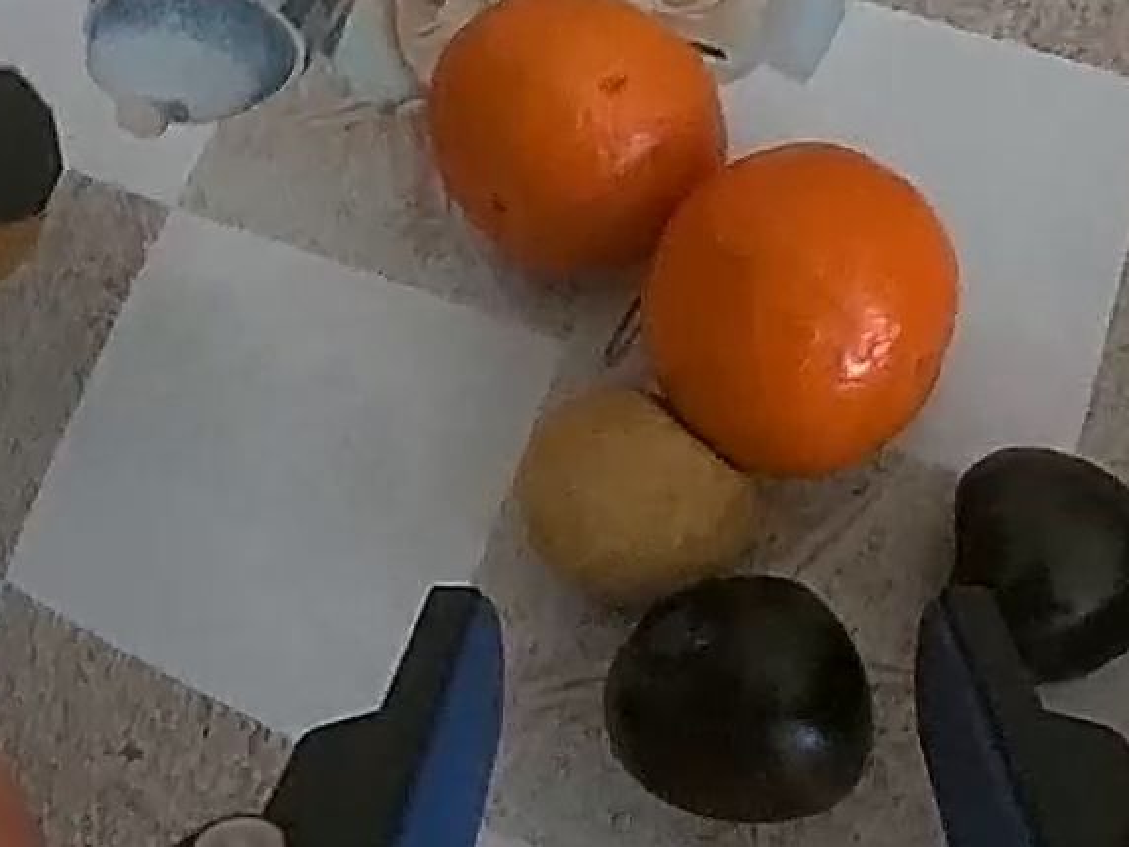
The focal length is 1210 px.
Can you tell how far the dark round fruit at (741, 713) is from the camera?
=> Approximately 11.6 centimeters.
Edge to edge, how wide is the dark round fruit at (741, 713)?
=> About 2.7 centimeters across.
